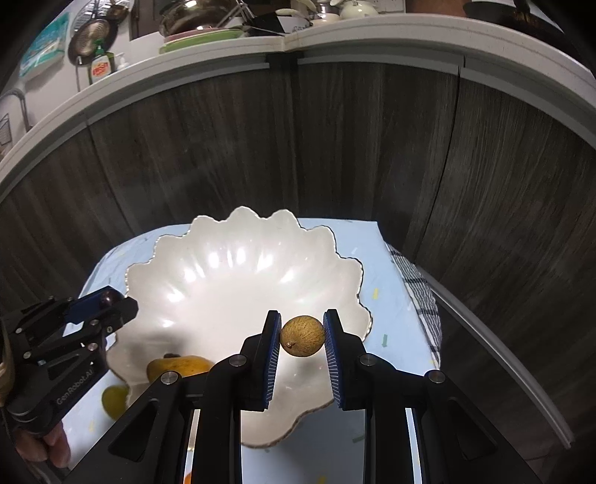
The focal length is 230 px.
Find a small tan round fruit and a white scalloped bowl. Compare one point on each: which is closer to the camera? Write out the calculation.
Small tan round fruit: pixel (303, 333), depth ≈ 10.3 cm
White scalloped bowl: pixel (209, 285), depth ≈ 29.2 cm
Comparison: 10.3 < 29.2
Closer to the camera: small tan round fruit
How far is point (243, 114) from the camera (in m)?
0.41
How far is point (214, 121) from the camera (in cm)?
39.0
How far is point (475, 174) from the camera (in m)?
0.20
